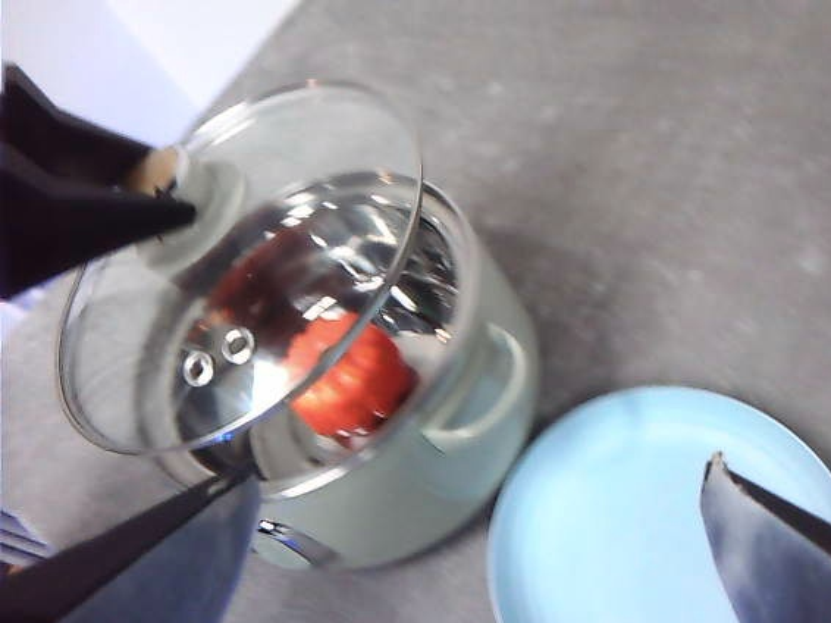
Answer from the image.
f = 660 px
Judging by the camera image, is 'the gripper is not to the right of the lid near <173, 323>' false or true? -> false
If only the left half of the picture were blacked out, would the lid near <173, 323> be mostly blacked out too? -> yes
